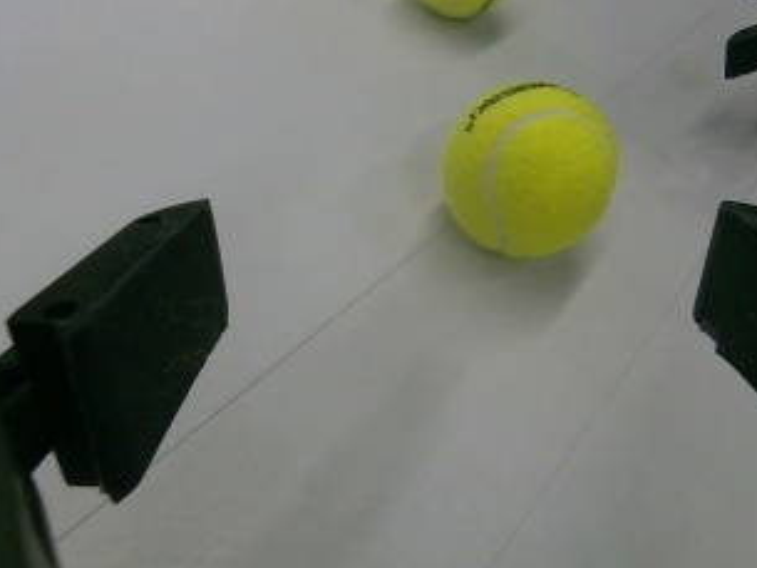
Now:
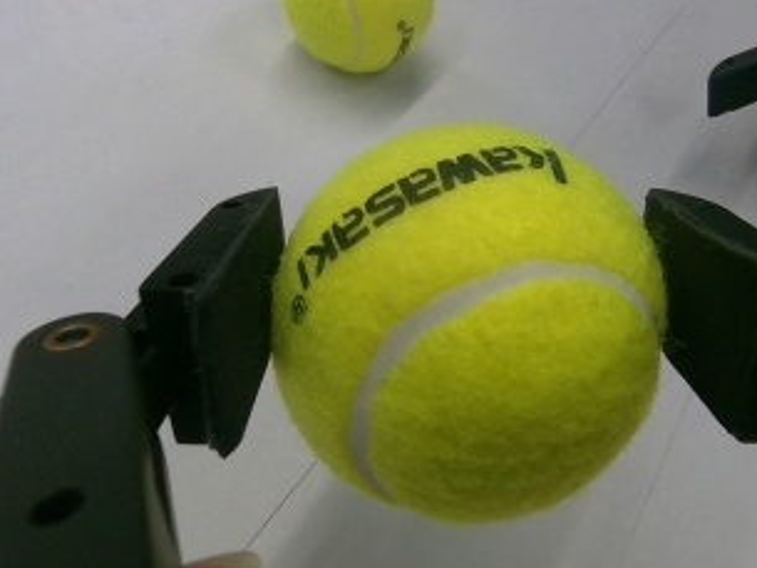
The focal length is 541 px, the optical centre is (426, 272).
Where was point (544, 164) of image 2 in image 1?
moved
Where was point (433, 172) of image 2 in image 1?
moved
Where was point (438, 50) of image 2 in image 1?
[512, 13]
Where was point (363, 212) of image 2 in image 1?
moved
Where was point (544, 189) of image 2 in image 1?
moved
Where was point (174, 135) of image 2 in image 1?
[313, 38]
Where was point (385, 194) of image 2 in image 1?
moved
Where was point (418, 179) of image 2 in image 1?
moved
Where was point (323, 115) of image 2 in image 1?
[423, 42]
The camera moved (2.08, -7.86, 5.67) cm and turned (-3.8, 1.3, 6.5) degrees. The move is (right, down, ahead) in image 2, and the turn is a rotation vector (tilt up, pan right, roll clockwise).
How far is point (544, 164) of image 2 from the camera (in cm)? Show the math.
Match in image 1: it moved, so can't triangulate
Depth by eye ≈ 6.9 cm
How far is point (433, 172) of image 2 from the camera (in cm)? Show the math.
Match in image 1: it moved, so can't triangulate
Depth by eye ≈ 6.6 cm
